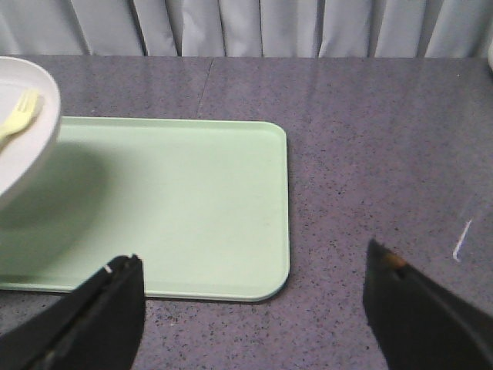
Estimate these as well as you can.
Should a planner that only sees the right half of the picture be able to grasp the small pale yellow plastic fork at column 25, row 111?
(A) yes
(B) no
B
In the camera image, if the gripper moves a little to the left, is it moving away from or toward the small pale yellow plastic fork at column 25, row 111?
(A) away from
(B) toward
B
